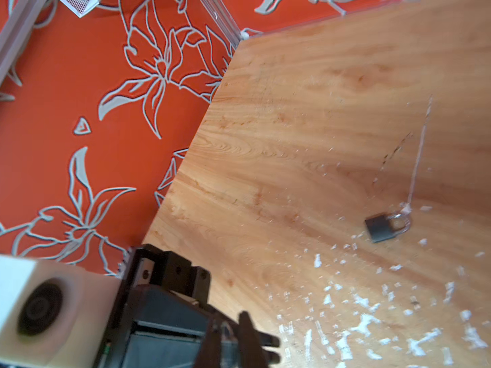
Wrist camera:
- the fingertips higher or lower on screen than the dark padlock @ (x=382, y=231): lower
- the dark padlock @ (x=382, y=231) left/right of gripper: right
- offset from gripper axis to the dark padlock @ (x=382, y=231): 213 mm to the right and 95 mm down
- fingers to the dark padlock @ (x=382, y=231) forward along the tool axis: 194 mm
